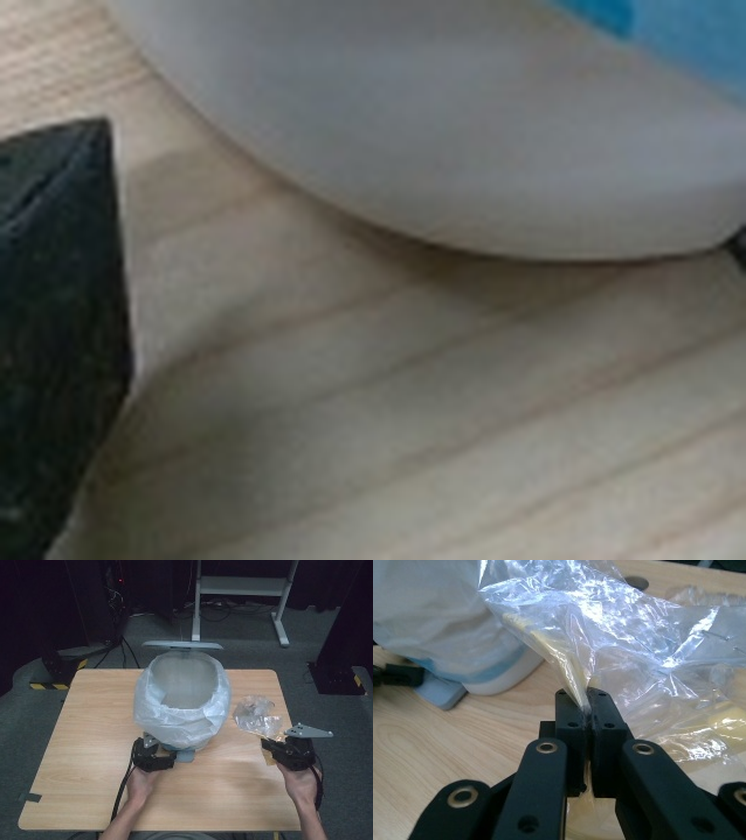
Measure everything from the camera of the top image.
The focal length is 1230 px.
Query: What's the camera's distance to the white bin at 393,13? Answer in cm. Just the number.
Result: 7.8
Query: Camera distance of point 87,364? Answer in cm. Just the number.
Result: 8.7
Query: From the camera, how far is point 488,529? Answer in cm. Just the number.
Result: 10.7
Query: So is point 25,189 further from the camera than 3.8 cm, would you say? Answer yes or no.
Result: yes
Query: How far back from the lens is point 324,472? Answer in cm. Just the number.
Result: 10.8
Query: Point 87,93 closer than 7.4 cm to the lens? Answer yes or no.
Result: no
